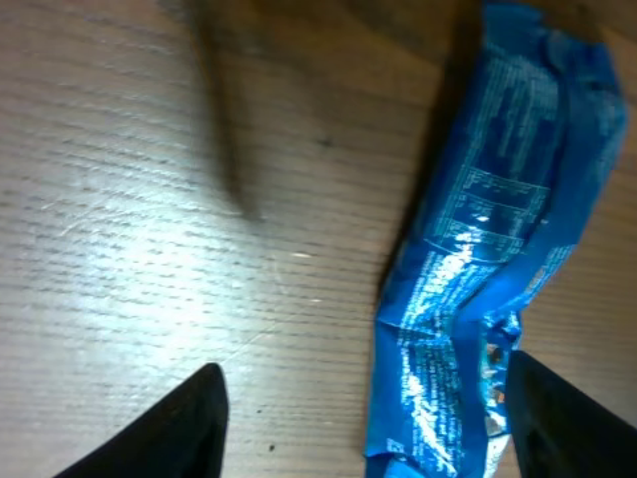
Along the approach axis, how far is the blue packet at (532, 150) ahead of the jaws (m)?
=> 0.036 m forward.
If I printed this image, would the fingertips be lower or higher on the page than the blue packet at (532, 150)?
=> The fingertips are lower in the image.
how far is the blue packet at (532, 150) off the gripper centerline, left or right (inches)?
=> Roughly 1.8 in right for the blue packet at (532, 150).
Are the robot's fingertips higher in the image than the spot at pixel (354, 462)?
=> Yes.
